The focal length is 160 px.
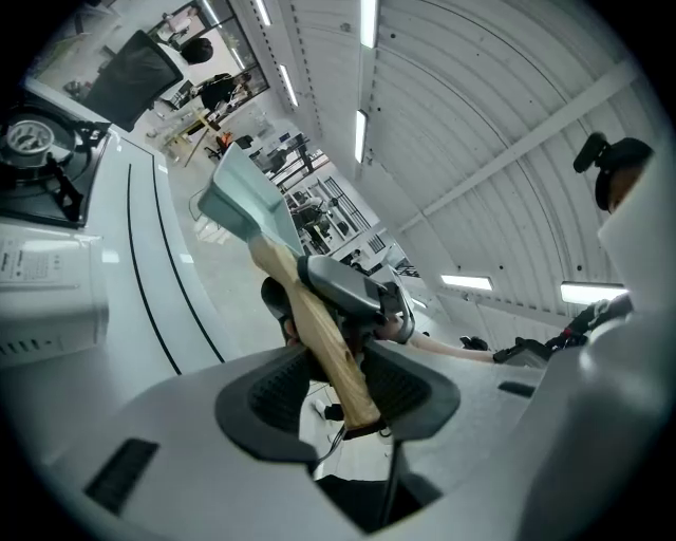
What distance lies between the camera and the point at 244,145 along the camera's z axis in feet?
9.541

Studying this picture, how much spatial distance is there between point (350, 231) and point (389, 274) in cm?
377.6

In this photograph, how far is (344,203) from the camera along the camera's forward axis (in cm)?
402.1

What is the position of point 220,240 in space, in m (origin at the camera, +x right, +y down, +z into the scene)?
(-1.481, -0.354, 1.757)

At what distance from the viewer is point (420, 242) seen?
124.85 inches

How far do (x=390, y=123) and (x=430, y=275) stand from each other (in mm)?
3250

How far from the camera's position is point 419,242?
126.35 inches

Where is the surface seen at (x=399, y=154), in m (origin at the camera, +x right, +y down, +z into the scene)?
(1.011, -1.810, 2.128)

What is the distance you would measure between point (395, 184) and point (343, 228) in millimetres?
1588

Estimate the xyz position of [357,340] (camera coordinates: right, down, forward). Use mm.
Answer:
(22, 77, 158)

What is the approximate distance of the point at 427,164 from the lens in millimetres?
1812

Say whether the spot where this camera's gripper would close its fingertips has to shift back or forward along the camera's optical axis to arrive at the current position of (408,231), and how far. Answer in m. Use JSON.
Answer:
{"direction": "forward", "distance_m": 3.228}

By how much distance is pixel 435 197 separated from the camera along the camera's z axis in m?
2.065

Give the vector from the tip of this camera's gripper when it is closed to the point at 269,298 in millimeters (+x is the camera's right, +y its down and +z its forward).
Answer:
(-67, -26, 25)

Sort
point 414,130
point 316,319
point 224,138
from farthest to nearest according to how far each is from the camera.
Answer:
point 224,138 > point 414,130 > point 316,319

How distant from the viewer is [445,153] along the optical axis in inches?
57.51

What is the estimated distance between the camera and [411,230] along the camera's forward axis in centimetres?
320.6

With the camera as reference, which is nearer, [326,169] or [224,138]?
[224,138]

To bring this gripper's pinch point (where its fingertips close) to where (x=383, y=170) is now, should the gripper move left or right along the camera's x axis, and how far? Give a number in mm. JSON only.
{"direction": "right", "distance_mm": 893}

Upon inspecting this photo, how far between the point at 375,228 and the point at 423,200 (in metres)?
1.595

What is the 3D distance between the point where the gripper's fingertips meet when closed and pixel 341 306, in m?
0.028

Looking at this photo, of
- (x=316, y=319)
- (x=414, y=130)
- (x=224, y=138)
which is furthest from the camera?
(x=224, y=138)

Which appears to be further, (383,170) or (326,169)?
(326,169)

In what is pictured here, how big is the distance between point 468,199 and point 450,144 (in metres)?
0.702

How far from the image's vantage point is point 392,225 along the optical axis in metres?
3.675

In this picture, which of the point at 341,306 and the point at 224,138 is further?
the point at 224,138

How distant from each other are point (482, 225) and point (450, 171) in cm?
80.4
